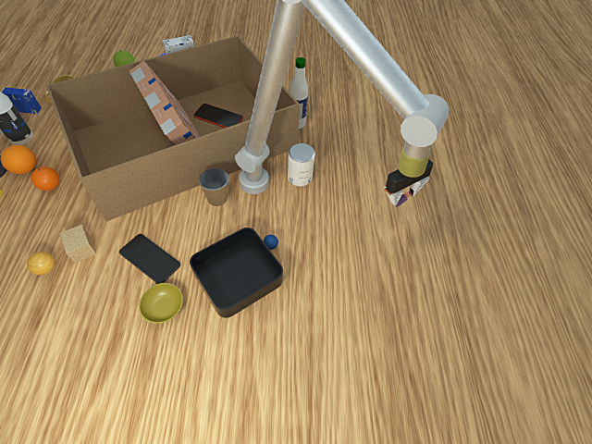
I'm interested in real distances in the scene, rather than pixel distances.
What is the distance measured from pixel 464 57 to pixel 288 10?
1208 mm

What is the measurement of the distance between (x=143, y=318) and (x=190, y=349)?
0.409 feet

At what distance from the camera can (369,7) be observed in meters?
1.765

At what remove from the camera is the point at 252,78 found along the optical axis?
1.289 meters

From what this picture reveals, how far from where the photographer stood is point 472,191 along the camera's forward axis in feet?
3.784

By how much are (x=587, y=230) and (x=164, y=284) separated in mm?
1171

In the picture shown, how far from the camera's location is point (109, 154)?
3.813ft

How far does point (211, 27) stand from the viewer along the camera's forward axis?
1.603 m

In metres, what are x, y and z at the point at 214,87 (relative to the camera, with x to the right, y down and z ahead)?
(-0.293, -0.482, 1.361)

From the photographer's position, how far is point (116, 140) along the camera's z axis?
119.7 centimetres

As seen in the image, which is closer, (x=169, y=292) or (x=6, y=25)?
(x=169, y=292)

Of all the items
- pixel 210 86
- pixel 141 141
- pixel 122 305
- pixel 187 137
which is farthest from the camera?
pixel 210 86

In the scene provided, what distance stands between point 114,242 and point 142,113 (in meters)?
0.507

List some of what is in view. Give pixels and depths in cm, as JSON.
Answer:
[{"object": "can", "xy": [301, 164], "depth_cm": 104.7}, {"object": "bin", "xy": [237, 271], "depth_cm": 95.7}, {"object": "phone", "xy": [217, 116], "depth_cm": 127.2}, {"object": "box", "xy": [22, 100], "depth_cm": 120.8}]

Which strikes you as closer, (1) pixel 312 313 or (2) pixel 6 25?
(1) pixel 312 313

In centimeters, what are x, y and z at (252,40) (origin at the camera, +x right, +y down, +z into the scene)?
(-17.7, -74.8, 156.3)

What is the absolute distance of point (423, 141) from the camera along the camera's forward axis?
2.237ft

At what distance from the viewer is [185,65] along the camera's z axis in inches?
48.86
